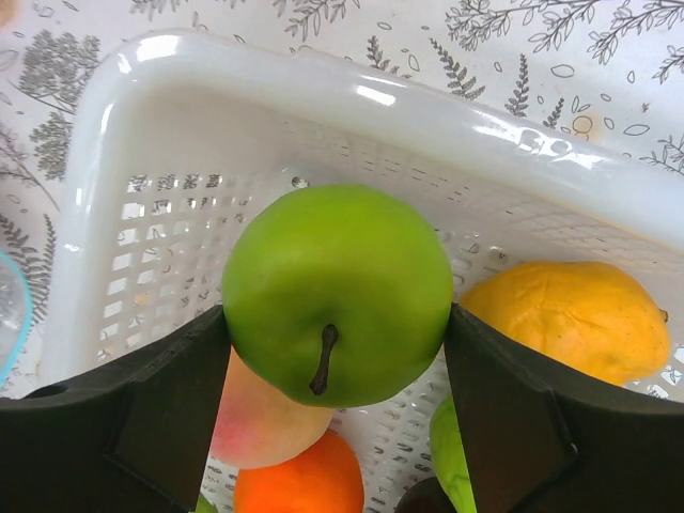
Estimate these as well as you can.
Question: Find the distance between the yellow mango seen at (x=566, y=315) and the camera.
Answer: Roughly 16.8 cm.

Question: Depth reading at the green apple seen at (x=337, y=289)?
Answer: Roughly 11.6 cm.

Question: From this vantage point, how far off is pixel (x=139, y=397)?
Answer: Roughly 7.9 cm.

